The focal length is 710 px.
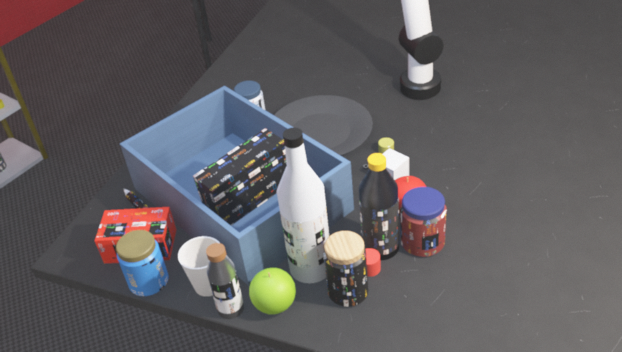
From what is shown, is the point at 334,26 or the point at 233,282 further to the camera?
the point at 334,26

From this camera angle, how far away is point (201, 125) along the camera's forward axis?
4.960 ft

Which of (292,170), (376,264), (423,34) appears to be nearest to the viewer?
(292,170)

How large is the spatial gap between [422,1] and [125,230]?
2.470 feet

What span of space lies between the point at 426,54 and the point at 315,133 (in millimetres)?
294

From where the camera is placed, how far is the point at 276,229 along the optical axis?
1.233 meters

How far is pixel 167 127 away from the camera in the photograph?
57.14 inches

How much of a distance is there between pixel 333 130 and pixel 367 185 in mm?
404

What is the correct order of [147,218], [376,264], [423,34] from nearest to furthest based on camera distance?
1. [376,264]
2. [147,218]
3. [423,34]

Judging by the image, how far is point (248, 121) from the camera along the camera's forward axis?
1.499 metres

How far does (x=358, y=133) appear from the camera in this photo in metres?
1.532

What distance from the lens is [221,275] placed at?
1.132 metres

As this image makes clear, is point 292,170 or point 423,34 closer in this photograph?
point 292,170

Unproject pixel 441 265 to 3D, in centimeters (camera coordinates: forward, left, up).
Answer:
(124.7, -22.7, -15.7)

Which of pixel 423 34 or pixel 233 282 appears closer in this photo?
pixel 233 282

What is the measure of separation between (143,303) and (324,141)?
521mm

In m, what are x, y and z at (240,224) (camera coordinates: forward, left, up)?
(1.367, 0.134, -0.092)

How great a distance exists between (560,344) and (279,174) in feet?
1.827

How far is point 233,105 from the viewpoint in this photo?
1.514 meters

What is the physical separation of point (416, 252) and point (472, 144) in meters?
0.339

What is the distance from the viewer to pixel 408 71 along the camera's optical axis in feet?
5.301

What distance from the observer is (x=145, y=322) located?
2225mm

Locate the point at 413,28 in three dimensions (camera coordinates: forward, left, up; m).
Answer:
(1.517, -0.217, 0.314)
